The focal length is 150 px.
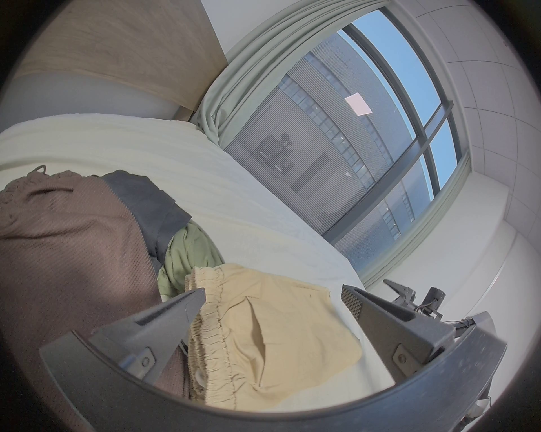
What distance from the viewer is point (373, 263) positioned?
1.521 metres

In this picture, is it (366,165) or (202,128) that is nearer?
(202,128)

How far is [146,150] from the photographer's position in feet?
0.918

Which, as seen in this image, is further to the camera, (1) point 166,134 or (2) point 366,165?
(2) point 366,165

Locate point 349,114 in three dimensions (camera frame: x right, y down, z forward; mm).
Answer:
(665, -859, 974)

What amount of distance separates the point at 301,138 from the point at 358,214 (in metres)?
0.900

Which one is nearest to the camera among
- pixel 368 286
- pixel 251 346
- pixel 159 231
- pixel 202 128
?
pixel 251 346

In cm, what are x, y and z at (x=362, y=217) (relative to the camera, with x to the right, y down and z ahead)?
(90.9, 0.4, 129.8)

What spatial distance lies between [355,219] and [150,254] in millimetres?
1523

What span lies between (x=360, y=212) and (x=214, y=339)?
1531 millimetres

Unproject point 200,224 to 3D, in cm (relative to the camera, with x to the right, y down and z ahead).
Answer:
(-14.0, 1.4, 27.9)

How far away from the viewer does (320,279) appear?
51.7 centimetres

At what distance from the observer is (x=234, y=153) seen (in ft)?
3.501

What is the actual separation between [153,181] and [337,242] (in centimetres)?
156.9

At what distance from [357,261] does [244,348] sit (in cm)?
192.8

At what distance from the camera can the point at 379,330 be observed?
4.8cm

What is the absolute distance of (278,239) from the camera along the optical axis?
50.4 cm

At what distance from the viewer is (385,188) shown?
1.190 m

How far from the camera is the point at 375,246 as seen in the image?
1.557 m

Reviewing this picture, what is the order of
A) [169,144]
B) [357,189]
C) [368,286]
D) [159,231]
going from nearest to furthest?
[159,231] → [169,144] → [357,189] → [368,286]

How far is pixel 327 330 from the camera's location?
0.973 feet

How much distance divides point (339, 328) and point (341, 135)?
1.305 m

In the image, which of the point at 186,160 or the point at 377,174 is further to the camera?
the point at 377,174
